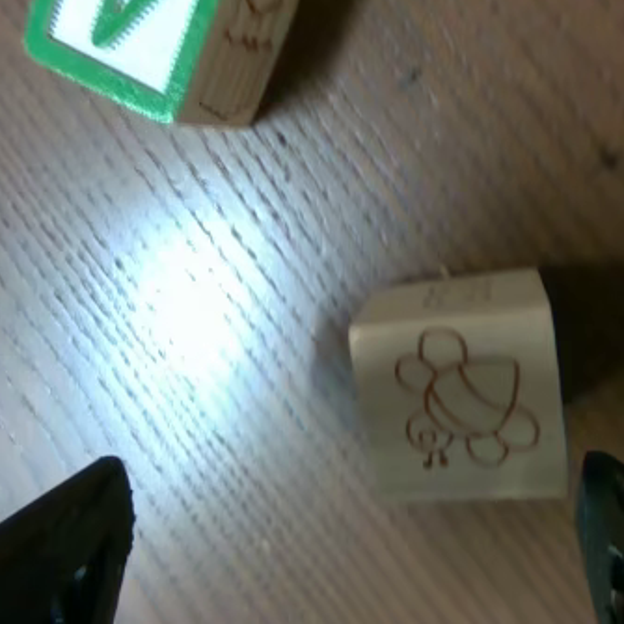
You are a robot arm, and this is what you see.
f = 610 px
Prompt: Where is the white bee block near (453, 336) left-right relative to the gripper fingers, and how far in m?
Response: right 0.017 metres

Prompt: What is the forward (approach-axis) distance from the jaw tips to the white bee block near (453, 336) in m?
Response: 0.007 metres

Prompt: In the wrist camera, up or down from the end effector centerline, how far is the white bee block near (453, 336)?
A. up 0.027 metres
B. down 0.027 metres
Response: A.

